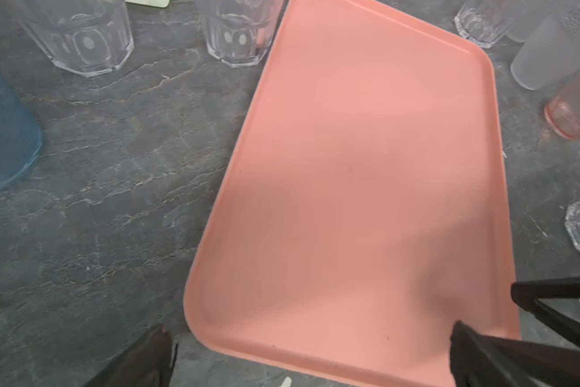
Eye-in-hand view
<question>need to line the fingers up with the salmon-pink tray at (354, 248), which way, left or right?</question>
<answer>The salmon-pink tray at (354, 248)? right.</answer>
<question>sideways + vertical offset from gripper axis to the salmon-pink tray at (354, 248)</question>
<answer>It's 1.5 in to the right and 3.3 in down.</answer>
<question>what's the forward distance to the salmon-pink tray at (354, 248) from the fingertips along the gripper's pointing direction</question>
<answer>5.4 in from the fingertips.</answer>
